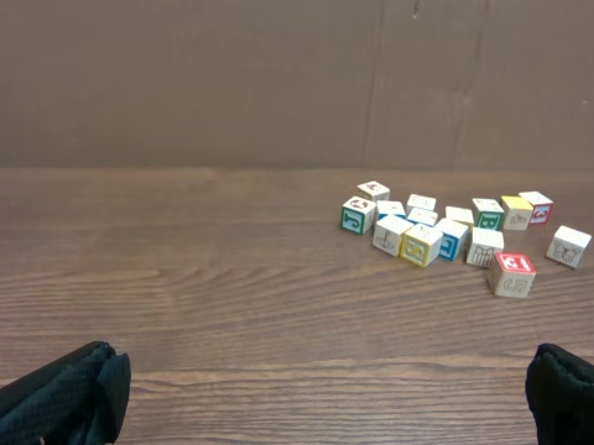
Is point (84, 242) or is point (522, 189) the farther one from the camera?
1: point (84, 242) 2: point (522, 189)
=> 2
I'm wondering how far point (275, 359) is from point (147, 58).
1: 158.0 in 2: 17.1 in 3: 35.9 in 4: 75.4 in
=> 2
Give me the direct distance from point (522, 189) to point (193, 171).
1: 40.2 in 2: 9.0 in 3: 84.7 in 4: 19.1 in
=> 4
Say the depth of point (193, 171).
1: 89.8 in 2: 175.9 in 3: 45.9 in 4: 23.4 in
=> 4
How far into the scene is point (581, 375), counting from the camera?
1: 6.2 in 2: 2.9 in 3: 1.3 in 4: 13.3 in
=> 2
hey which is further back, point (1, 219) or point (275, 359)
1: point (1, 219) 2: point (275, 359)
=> 1
